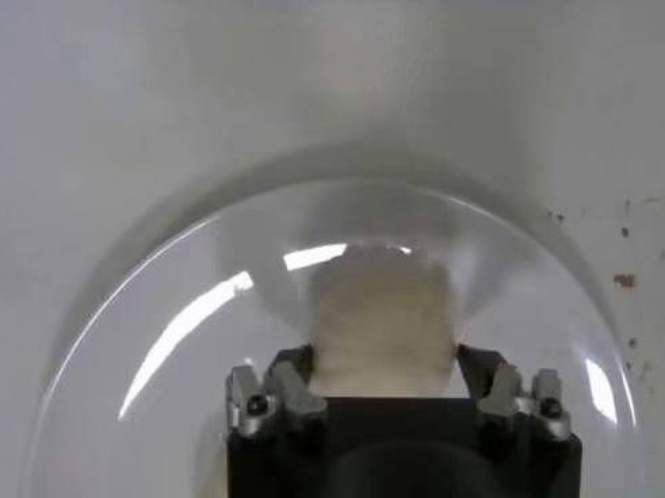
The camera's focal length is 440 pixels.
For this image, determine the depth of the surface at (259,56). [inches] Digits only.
9.4
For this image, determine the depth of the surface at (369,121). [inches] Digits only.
9.6
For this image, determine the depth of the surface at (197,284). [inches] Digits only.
9.1
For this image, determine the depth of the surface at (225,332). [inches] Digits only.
9.4
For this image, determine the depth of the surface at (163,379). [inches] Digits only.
9.3
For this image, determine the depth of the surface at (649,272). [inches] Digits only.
10.1
